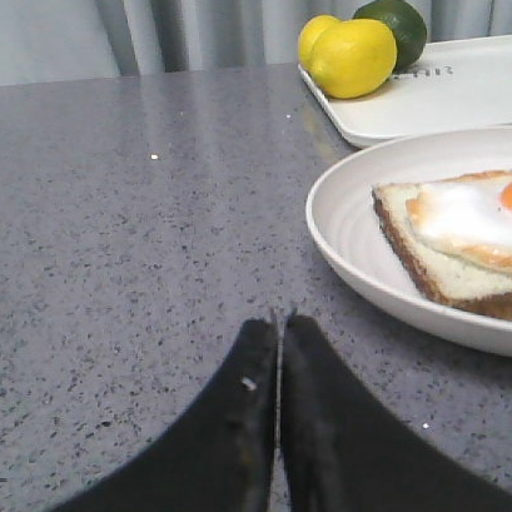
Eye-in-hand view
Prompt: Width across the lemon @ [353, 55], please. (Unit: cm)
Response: I'd put it at 7.5 cm.

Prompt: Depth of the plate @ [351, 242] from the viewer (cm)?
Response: The camera is 29.6 cm from the plate @ [351, 242].

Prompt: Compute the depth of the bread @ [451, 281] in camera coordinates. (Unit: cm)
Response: The camera is 23.9 cm from the bread @ [451, 281].

